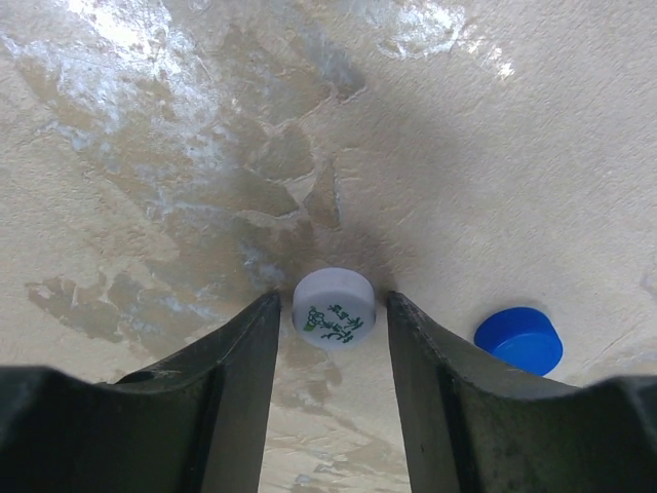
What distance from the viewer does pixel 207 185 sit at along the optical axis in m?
0.12

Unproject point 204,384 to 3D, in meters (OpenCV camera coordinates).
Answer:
(-0.023, 0.023, 0.070)

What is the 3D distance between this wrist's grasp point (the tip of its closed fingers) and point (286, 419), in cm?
7.9

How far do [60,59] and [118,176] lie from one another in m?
0.03

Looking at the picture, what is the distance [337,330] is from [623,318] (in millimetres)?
114

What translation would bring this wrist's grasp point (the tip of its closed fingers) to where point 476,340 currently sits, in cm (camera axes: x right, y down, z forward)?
(5.7, 1.7, 1.0)

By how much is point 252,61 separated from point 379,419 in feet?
0.53

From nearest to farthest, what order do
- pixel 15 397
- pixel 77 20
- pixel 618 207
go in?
pixel 15 397
pixel 77 20
pixel 618 207

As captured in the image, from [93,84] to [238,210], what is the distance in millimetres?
52

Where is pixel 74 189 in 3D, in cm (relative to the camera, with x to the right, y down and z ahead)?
(-8.2, -2.0, 12.5)

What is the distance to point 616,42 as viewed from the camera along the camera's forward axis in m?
0.10

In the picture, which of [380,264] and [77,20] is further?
[380,264]

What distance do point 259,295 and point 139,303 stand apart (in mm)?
46

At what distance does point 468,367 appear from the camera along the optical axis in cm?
8.1

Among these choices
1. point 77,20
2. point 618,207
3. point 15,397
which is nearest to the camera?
point 15,397

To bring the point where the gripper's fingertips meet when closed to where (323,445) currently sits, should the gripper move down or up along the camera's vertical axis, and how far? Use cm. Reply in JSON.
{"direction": "down", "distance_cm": 8.0}

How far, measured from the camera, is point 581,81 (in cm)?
10.8

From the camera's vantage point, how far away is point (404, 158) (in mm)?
120

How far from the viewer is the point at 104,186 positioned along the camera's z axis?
0.410ft

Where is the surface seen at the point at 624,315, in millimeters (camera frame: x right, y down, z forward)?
(113, 25, 156)

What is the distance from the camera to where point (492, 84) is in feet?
0.36

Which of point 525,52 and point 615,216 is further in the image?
point 615,216

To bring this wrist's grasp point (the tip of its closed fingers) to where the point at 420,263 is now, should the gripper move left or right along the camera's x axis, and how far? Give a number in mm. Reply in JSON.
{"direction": "right", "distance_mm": 31}

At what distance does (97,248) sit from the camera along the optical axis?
138mm

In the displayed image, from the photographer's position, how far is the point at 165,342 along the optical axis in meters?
0.16

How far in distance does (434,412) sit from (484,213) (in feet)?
0.24

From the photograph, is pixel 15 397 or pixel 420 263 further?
pixel 420 263
